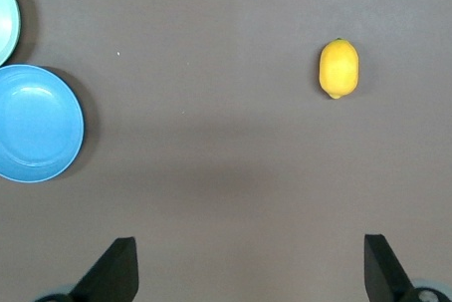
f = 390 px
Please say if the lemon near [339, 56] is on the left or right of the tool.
Right.

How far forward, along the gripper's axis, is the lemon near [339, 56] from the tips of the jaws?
42.2 centimetres.

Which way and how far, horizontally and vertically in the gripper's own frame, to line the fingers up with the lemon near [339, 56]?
Right by 10.8 centimetres and up by 8.0 centimetres.

